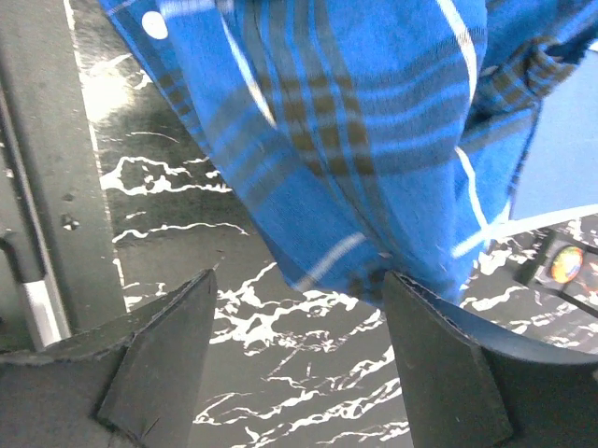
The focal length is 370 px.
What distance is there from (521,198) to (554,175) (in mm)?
45

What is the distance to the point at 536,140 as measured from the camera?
342 millimetres

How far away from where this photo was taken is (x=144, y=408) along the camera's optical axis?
82mm

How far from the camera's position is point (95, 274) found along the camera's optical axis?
0.798 ft

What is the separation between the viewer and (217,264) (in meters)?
0.27

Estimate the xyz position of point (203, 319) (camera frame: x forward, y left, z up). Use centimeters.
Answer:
(12.9, 3.5, -3.2)

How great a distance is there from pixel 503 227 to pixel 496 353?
0.35m

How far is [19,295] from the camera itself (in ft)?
0.72

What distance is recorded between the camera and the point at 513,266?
399mm

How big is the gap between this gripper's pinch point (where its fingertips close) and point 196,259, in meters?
0.13

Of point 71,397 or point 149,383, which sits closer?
point 71,397

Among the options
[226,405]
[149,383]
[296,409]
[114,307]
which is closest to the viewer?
[149,383]

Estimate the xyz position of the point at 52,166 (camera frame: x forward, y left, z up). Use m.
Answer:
(0.212, 0.147, 0.036)

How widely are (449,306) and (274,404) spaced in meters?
0.28

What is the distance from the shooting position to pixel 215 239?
0.26 metres

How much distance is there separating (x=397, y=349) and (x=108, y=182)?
190 mm

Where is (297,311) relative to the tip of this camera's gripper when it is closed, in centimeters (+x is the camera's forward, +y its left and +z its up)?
(16.0, 0.3, -5.1)

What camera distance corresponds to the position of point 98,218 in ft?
0.76

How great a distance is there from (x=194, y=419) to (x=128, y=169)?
217 millimetres

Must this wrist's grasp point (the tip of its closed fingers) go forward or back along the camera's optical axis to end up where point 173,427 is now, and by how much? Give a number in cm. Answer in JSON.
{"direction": "back", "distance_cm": 4.9}

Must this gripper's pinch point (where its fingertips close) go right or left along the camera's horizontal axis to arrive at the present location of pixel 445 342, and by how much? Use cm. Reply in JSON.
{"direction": "right", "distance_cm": 3.5}

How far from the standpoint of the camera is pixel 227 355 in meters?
0.30

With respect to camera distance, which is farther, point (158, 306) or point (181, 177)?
point (181, 177)

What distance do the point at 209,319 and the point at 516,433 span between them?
0.10m

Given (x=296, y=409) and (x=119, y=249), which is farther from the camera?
(x=296, y=409)

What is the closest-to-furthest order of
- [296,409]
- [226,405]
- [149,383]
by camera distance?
[149,383]
[226,405]
[296,409]

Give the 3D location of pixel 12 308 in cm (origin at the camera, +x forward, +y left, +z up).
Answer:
(21.8, 17.5, -4.9)
